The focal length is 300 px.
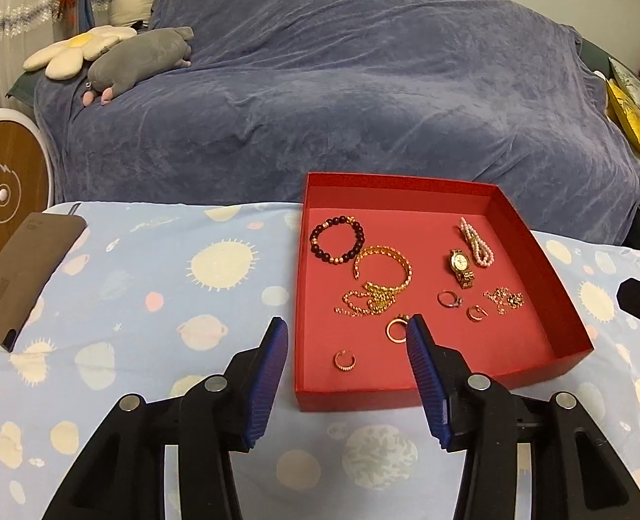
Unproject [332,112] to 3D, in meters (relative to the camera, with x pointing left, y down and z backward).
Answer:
(-0.024, -0.352, -0.669)

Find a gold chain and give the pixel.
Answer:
(369, 300)

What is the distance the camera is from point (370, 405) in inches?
7.38

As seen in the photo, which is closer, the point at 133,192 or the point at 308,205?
the point at 308,205

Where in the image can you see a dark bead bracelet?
(337, 239)

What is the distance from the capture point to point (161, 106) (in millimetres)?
680

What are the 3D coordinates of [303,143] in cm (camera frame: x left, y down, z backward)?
(4.4, -28.1, -70.1)

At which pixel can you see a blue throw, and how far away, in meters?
[347, 91], 0.696 meters

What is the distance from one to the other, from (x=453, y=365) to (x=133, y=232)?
1.179ft

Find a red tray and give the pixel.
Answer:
[357,399]

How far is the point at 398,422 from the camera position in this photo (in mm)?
193

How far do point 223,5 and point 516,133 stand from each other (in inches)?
48.83

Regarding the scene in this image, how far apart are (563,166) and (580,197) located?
0.129 meters

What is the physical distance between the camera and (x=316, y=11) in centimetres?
81.9

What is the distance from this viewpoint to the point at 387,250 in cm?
30.9

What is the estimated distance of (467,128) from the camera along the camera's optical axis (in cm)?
65.8

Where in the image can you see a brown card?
[27,273]

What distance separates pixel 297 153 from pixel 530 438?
73.6 centimetres

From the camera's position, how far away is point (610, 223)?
0.691 m

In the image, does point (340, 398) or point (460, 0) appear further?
point (460, 0)

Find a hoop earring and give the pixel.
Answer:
[345,359]

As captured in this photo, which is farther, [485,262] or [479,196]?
[479,196]

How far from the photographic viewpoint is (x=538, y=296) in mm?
251
